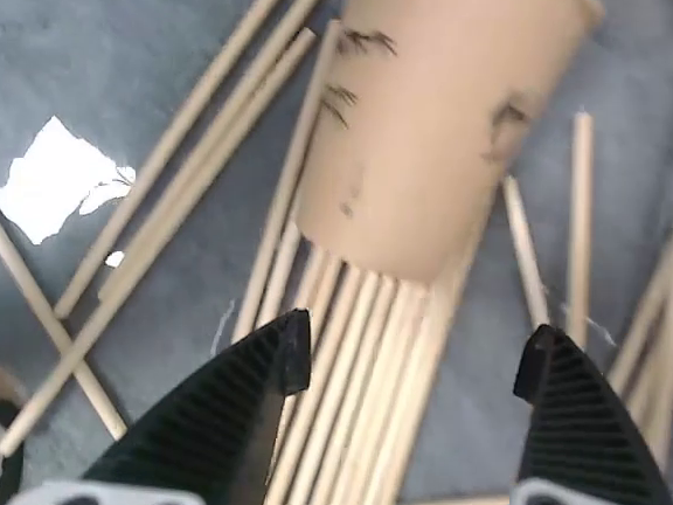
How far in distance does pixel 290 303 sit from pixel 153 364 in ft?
0.193

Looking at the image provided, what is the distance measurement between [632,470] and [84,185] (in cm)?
19.1

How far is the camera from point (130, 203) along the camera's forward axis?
0.198 meters

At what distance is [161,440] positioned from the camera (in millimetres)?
89

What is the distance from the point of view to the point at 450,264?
192 millimetres

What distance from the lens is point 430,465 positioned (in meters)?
0.210

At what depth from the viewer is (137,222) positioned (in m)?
0.198

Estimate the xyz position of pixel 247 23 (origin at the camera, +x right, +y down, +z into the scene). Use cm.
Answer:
(-3.1, -7.9, 18.3)

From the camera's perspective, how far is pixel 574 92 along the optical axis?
7.28 inches

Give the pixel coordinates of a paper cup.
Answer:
(435,137)

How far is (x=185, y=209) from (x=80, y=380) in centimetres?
8.0

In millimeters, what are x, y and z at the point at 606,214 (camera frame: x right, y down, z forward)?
(99, -14, 191)

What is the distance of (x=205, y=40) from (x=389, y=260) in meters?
0.103

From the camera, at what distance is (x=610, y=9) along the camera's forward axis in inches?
7.08

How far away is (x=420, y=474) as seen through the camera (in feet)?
0.693
